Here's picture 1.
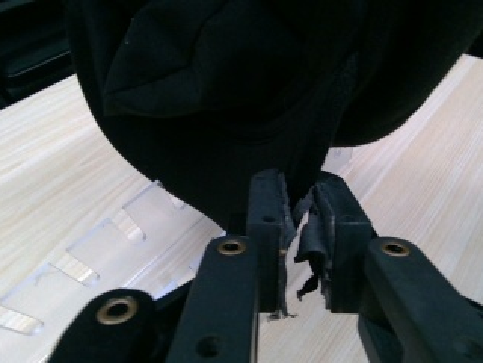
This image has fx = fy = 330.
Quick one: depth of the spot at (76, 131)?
38.1 centimeters.
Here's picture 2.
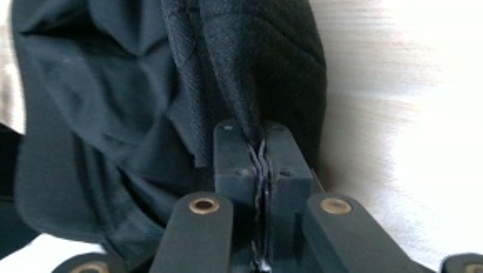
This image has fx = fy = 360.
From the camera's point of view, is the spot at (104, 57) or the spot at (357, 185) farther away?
The spot at (104, 57).
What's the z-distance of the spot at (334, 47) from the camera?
17.2 centimeters.
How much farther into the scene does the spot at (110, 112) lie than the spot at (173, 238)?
14.0 centimeters.
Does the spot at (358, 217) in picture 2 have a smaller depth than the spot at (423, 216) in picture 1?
Yes.
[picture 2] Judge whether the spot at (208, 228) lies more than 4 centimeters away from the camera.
Yes.
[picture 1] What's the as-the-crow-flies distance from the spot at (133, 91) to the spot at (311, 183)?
10.0 centimeters.
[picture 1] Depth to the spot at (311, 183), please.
10.0 centimeters.
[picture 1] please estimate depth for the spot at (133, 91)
15.6 centimeters.
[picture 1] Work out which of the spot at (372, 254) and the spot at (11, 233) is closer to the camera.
The spot at (372, 254).
